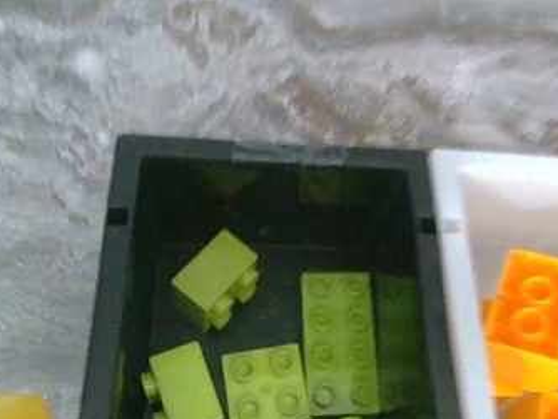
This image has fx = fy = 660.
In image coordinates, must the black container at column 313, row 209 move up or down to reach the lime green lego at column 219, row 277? down
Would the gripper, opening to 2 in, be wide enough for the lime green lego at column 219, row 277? Yep
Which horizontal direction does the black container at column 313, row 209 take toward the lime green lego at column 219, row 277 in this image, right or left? left
